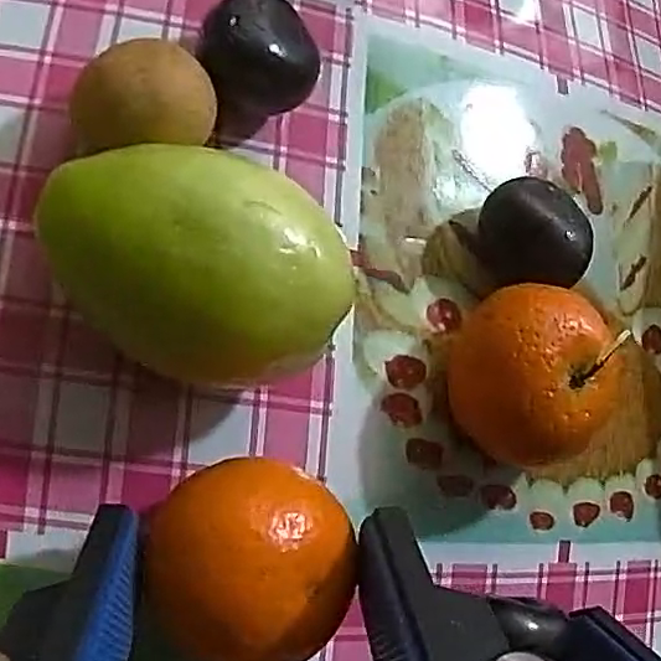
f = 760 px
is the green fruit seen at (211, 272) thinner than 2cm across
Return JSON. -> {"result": false}
